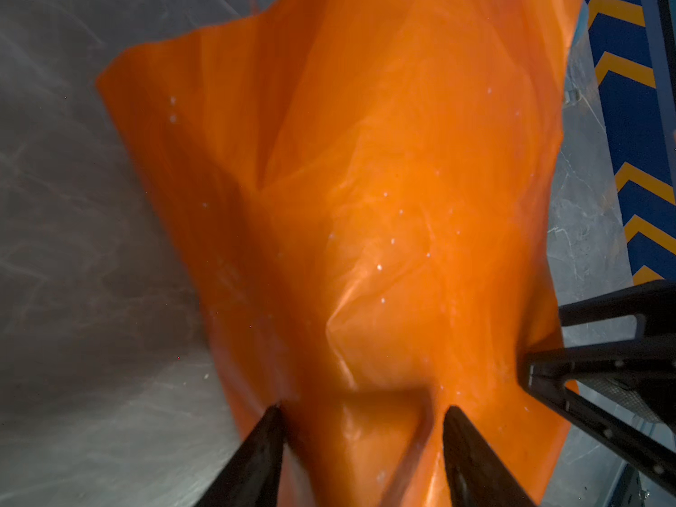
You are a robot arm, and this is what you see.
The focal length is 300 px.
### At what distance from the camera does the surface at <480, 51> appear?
8.4 centimeters.

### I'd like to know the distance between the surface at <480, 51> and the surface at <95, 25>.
14.5 centimeters.

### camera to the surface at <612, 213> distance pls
40.2 centimeters.

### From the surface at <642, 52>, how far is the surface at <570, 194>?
28.3 centimeters.

